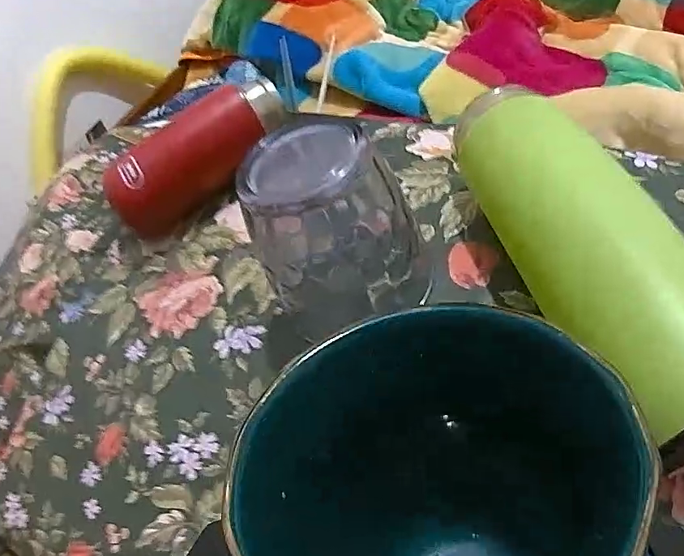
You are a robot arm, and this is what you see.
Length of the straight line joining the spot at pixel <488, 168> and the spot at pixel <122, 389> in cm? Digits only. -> 21.8
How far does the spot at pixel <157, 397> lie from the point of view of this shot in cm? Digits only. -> 24.4
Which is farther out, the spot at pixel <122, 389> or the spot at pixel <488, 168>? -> spot at pixel <122, 389>
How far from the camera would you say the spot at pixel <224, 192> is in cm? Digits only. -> 33.0
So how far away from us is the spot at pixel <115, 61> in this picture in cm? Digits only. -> 120.1
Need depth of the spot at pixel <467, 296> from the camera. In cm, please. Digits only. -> 22.0
